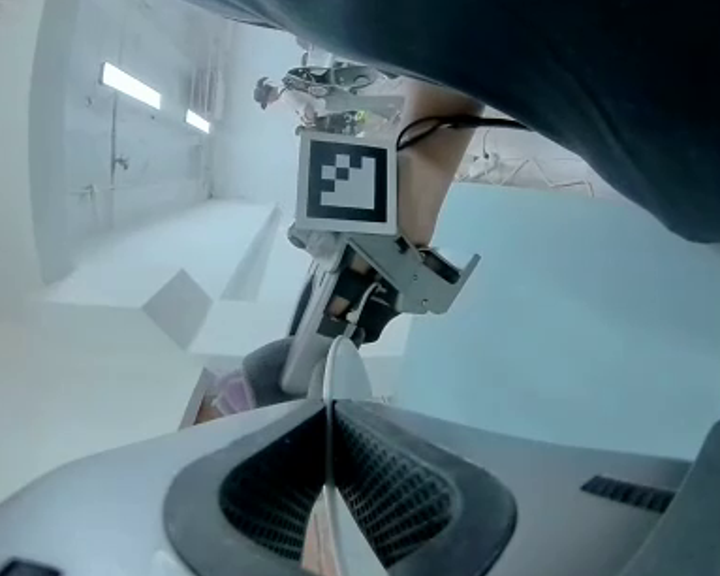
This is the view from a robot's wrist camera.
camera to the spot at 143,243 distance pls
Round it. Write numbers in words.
Two hundred seven centimetres
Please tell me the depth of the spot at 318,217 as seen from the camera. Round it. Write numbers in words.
Seventeen centimetres
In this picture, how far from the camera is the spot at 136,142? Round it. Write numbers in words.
Two hundred fifty-five centimetres
